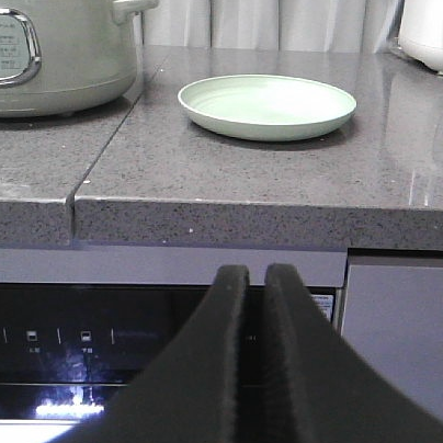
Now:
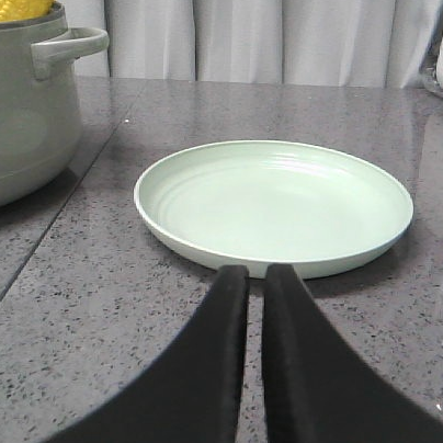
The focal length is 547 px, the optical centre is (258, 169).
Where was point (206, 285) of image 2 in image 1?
[225, 145]
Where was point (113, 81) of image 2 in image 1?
[146, 47]
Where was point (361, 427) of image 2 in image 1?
on the gripper
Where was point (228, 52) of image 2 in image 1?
[236, 25]
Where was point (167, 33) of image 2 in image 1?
[188, 9]
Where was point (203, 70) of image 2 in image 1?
[216, 40]
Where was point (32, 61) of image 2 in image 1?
[112, 12]
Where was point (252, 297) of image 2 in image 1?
[253, 149]
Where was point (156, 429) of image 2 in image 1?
on the gripper
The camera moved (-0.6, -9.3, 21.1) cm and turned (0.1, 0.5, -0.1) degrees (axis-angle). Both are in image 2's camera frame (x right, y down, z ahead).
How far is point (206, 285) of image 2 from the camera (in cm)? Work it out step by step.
In image 1: (225, 145)
Lens distortion: small
Corrected for the turn = (225, 145) rotated by (-0.1, -0.5, 0.1) degrees = (220, 146)
Shift in y = 146 − 285 = -139 px
Pixels from centre = 146 − 169 = -23 px
Depth = (focal length × move down − pixels from centre × move ahead) ÷ shift = (547 × (-9.3) − (-23) × 21.1) ÷ (-139) = (-5087.1 − (-485.3)) ÷ (-139) = -4601.8 ÷ (-139) = 33.1 cm
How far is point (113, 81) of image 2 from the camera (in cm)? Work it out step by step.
In image 1: (146, 47)
Lens distortion: small
Corrected for the turn = (146, 47) rotated by (-0.1, -0.5, 0.1) degrees = (141, 48)
Shift in y = 48 − 81 = -33 px
Pixels from centre = 48 − 169 = -121 px
Depth = (focal length × move down − pixels from centre × move ahead) ÷ shift = (547 × (-9.3) − (-121) × 21.1) ÷ (-33) = (-5087.1 − (-2553.1)) ÷ (-33) = -2534 ÷ (-33) = 76.8 cm
